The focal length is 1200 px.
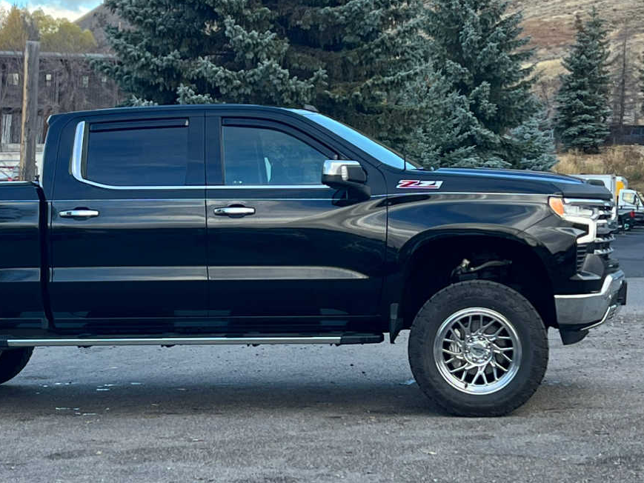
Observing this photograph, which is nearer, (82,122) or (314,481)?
(314,481)

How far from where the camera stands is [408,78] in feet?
91.5

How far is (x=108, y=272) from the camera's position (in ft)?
25.6

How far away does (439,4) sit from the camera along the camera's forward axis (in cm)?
3861

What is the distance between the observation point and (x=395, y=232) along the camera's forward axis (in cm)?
780

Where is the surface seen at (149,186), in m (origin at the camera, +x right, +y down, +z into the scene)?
(-1.15, -0.37, 7.94)

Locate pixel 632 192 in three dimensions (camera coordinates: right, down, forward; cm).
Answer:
(1313, -211, 5212)

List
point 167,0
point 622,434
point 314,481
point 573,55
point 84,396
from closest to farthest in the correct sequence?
point 314,481 < point 622,434 < point 84,396 < point 167,0 < point 573,55

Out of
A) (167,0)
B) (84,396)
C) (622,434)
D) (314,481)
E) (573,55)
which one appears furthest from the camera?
(573,55)

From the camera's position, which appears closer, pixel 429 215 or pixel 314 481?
pixel 314 481

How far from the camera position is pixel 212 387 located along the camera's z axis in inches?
364

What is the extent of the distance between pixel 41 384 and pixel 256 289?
271 cm

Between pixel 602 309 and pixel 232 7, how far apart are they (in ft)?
62.7

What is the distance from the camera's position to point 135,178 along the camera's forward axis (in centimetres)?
798

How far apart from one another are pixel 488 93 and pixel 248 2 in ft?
42.1

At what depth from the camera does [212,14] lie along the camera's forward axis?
87.5 feet

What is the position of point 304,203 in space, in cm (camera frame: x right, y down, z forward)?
(-12, -25, 784)

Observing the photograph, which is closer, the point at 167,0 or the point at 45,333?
the point at 45,333

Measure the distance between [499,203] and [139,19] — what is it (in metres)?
20.3

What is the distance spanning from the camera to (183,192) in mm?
7898

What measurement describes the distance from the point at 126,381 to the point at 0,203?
2.35 m

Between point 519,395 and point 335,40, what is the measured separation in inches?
822

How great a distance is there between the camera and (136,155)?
26.4ft
